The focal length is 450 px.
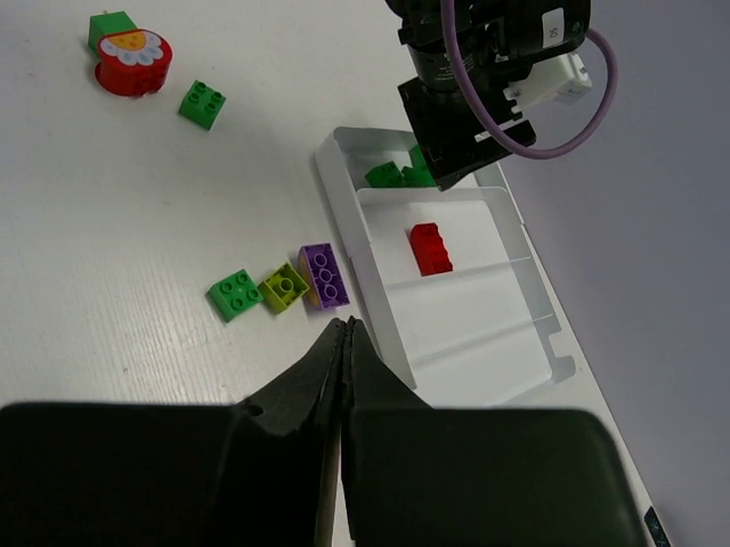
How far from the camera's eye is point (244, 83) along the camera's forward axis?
47.6cm

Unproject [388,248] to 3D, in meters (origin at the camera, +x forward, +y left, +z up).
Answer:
(0.501, -0.026, 0.035)

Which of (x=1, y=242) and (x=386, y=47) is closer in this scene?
(x=1, y=242)

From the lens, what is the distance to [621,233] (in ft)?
1.883

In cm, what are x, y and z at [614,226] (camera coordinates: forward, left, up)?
(57.8, -32.5, 7.1)

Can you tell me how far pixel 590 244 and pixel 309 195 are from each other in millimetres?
393

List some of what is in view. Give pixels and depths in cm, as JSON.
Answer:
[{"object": "purple lego", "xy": [322, 275], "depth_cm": 42.9}, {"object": "tray", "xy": [383, 308], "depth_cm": 43.7}]

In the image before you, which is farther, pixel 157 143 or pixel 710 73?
pixel 710 73

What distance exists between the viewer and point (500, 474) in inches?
1.22

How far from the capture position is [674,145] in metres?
0.509

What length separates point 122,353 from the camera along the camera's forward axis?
1.067 feet

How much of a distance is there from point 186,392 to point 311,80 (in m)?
0.387

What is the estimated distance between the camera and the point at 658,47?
0.502 meters

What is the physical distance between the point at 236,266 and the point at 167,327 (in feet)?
0.267

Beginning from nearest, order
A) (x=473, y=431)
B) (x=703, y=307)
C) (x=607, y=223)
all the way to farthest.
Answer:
(x=473, y=431)
(x=703, y=307)
(x=607, y=223)

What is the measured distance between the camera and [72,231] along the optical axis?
335 millimetres

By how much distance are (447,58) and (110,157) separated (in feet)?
0.926

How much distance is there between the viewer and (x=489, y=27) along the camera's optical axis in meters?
0.303
